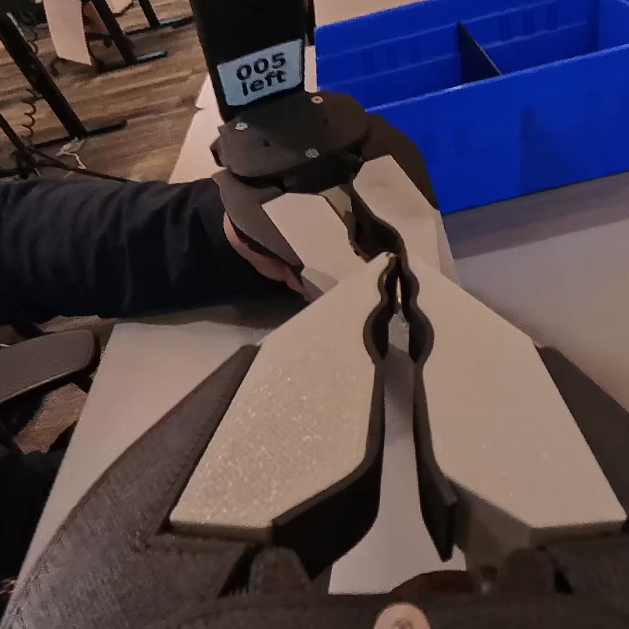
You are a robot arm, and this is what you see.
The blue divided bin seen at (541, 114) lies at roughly 0.298m from the camera.
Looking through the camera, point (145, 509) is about 0.072m away.
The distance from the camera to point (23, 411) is 1.555m.
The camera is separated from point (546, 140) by 0.315m.
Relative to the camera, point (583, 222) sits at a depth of 0.316m.
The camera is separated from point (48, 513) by 0.295m.
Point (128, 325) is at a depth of 0.393m.
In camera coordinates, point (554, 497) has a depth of 0.063m.
